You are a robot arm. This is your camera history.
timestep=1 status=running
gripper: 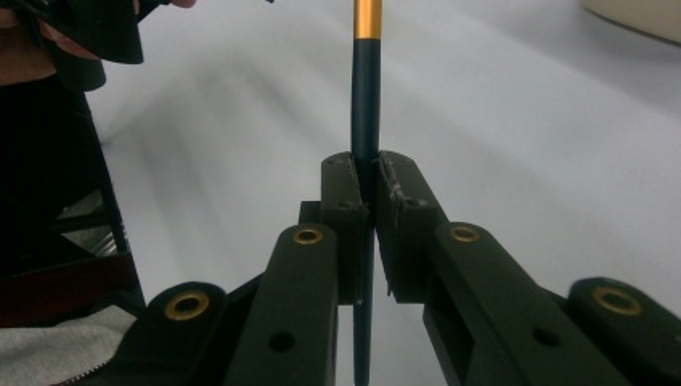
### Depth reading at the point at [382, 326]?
roughly 15.8cm

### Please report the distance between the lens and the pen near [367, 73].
roughly 8.4cm

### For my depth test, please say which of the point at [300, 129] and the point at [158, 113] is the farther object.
the point at [158, 113]

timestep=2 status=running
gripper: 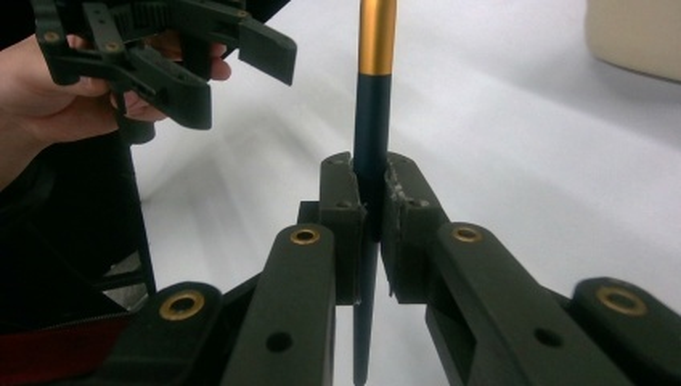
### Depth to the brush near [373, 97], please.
roughly 9.2cm

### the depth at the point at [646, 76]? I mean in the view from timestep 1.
roughly 16.0cm

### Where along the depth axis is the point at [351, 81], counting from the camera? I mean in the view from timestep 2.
roughly 29.1cm

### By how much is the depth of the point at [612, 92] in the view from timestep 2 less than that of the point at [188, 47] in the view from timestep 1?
16.3cm

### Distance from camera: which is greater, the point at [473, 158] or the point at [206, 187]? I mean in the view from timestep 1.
the point at [206, 187]

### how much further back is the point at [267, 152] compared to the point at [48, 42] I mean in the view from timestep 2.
roughly 15.1cm

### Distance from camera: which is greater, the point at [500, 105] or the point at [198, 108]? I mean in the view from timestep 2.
the point at [500, 105]

